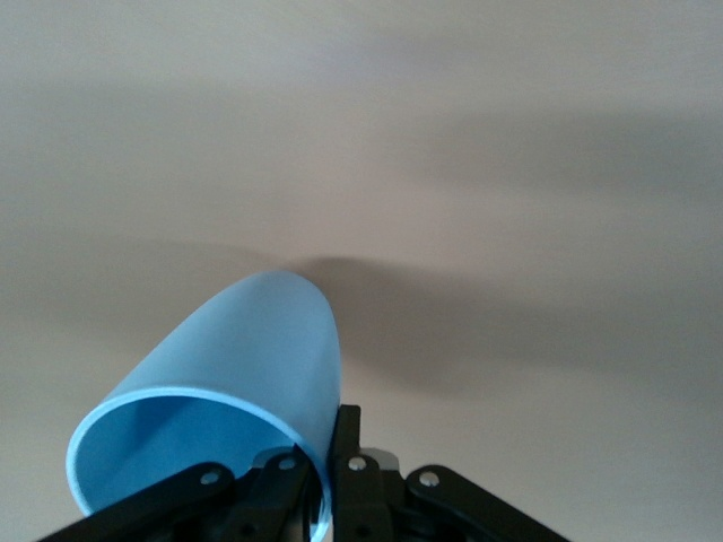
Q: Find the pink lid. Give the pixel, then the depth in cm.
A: I can't tell, because I don't see any pink lid.
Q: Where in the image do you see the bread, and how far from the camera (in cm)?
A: No bread in view, so I can't say.
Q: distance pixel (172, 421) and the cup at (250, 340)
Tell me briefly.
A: The vector from pixel (172, 421) to the cup at (250, 340) has a length of 6cm.
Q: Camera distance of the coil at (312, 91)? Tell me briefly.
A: I can't answer that: there isn't a coil in the photo.
